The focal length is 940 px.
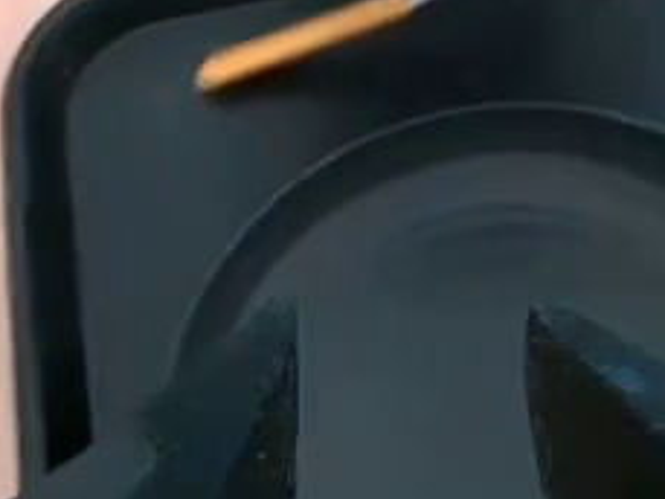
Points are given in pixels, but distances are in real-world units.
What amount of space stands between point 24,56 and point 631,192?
10.16 inches

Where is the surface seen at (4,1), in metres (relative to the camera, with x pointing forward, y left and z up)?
(0.443, 0.157, 0.119)

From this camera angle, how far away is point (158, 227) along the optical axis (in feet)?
1.269

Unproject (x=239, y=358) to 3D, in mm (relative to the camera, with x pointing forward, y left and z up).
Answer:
(88, 9, -10)

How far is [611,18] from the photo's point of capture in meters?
0.404

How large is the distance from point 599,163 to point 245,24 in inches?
6.61

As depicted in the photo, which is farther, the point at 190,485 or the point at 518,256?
the point at 518,256

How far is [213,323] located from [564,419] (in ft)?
0.872

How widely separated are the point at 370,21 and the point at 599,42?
3.92 inches

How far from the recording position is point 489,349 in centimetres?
35.3

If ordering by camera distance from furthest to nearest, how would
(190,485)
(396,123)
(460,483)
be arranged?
(396,123)
(460,483)
(190,485)

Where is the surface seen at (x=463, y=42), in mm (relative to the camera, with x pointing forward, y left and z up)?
(406, -57, 91)

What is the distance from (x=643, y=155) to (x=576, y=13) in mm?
84

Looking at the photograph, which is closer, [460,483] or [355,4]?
[460,483]

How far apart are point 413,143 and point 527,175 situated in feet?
0.153

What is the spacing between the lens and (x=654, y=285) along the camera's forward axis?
0.351m

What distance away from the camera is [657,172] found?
0.358 meters

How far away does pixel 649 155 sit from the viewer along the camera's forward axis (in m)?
0.358

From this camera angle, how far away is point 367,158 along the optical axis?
36.1 centimetres

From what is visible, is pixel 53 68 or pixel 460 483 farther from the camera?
pixel 53 68

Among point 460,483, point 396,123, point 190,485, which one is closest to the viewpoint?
point 190,485

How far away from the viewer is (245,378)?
3.28 inches

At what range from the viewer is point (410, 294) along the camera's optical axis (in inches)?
14.27
